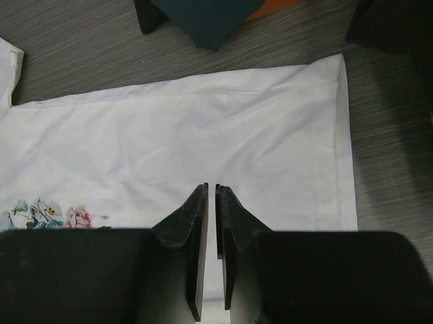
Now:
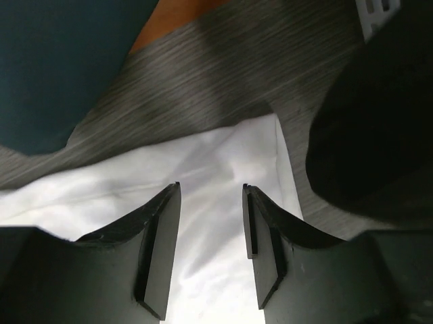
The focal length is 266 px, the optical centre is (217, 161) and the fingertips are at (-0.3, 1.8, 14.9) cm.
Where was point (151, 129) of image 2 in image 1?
[262, 60]
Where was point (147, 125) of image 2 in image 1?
[260, 57]
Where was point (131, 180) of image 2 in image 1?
[241, 87]
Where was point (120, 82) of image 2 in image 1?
[252, 31]
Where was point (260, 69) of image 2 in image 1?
[340, 33]
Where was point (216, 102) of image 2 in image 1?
[305, 50]
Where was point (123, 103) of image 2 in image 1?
[250, 43]
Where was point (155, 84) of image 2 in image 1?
[272, 34]
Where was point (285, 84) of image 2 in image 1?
[356, 45]
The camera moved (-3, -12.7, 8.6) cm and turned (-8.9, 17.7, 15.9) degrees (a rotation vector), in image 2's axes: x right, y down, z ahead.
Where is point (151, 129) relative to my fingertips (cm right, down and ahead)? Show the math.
In image 1: (262, 60)
Lens distortion: small
With the camera's turn undone = (262, 60) rotated by (8.9, -17.7, -15.9) degrees = (142, 10)
Disparity in y = 10 − 129 = -119 px
Pixels from centre = 10 − 161 = -151 px
Depth = (focal length × move down − pixels from centre × move ahead) / disparity = (266 × (-12.7) − (-151) × 8.6) / (-119) = (-3378.2 − (-1298.6)) / (-119) = -2079.6 / (-119) = 17.5 cm
Right of the camera = (x − centre x) × depth / focal length = (151 − 217) × 17.5 / 266 = -4.3 cm
Down from the camera = (y − centre y) × depth / focal length = (129 − 161) × 17.5 / 266 = -2.1 cm
From the fingertips = (right, down, depth) − fingertips = (-4.3, -2.1, 17.5) − (-0.3, 1.8, 14.9) = (-4.0, -3.9, 2.6) cm
Would closing now pinch that exact spot? no
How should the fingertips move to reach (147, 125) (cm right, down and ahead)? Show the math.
In image 1: (260, 57)
Lens distortion: small
With the camera's turn undone = (260, 57) rotated by (8.9, -17.7, -15.9) degrees = (139, 7)
Disparity in y = 7 − 125 = -118 px
Pixels from centre = 7 − 161 = -154 px
Depth = (focal length × move down − pixels from centre × move ahead) / disparity = (266 × (-12.7) − (-154) × 8.6) / (-118) = (-3378.2 − (-1324.4)) / (-118) = -2053.8 / (-118) = 17.4 cm
Right of the camera = (x − centre x) × depth / focal length = (147 − 217) × 17.4 / 266 = -4.6 cm
Down from the camera = (y − centre y) × depth / focal length = (125 − 161) × 17.4 / 266 = -2.4 cm
From the fingertips = (right, down, depth) − fingertips = (-4.6, -2.4, 17.4) − (-0.3, 1.8, 14.9) = (-4.3, -4.2, 2.5) cm
Would closing now pinch that exact spot? no
